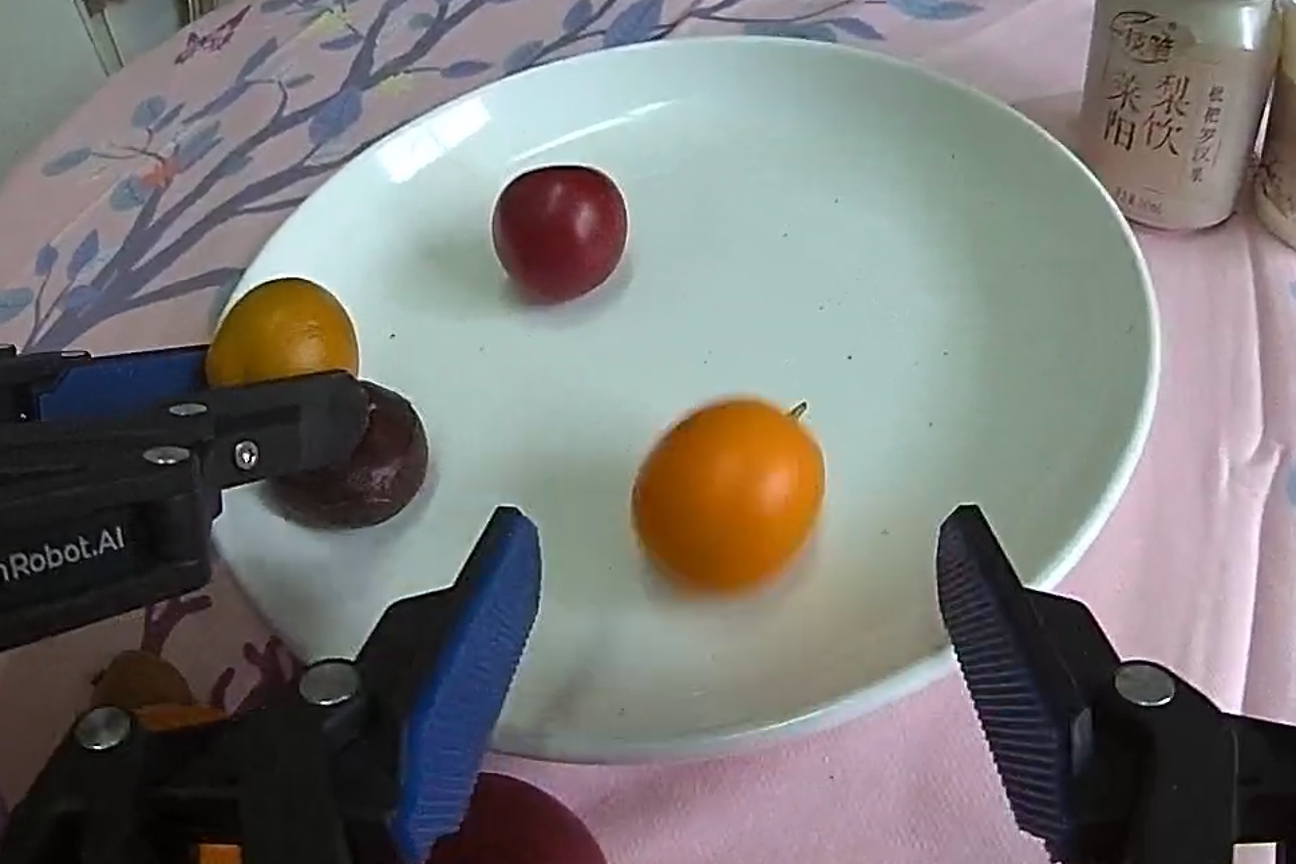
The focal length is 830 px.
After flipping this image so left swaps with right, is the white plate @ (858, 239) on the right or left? left
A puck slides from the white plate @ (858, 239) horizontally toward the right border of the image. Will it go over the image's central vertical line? no
